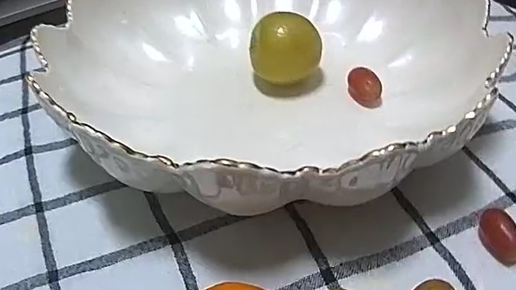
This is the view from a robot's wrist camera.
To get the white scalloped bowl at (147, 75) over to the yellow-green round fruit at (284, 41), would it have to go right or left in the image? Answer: right
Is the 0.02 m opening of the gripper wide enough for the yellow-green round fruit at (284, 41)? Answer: No.
